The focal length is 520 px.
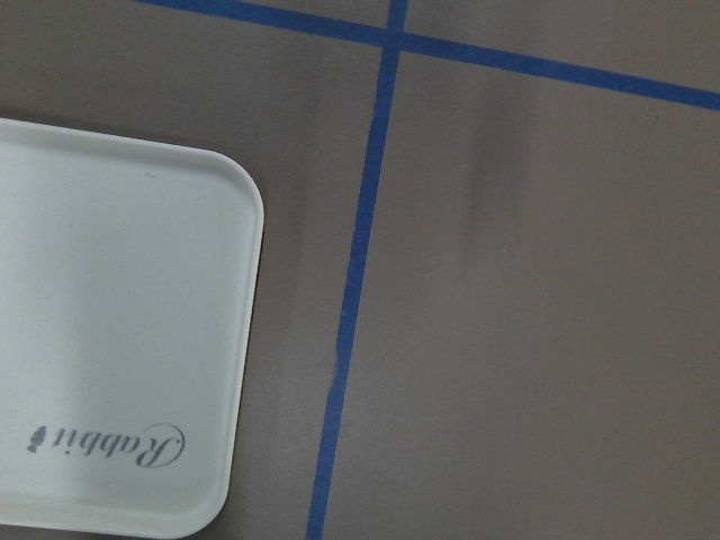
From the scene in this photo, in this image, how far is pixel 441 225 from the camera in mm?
305

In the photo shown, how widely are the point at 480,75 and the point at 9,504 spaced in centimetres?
36.9

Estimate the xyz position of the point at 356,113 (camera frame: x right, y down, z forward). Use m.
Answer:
(-0.002, -0.088, 0.294)

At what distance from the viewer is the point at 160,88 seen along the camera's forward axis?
0.285m

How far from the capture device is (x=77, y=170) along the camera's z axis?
28.4cm

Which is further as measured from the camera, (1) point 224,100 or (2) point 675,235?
(2) point 675,235

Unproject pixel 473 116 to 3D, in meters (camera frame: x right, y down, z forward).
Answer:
(0.065, -0.088, 0.299)

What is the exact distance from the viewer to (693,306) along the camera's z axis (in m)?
0.322

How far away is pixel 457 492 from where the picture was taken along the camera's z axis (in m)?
0.324

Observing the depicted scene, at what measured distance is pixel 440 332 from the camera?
312 millimetres

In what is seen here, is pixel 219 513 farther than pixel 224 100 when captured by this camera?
Yes

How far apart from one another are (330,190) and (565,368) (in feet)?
0.591

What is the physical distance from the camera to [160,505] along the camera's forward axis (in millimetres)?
308

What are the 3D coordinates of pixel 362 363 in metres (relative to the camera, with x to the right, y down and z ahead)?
(0.001, 0.057, 0.310)

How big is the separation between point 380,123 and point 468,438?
0.197m

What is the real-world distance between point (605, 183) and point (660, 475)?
0.628 ft

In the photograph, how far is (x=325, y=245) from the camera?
301 millimetres

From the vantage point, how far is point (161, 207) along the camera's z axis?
290 mm

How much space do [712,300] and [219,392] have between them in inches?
12.09

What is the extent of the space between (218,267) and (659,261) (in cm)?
26.5
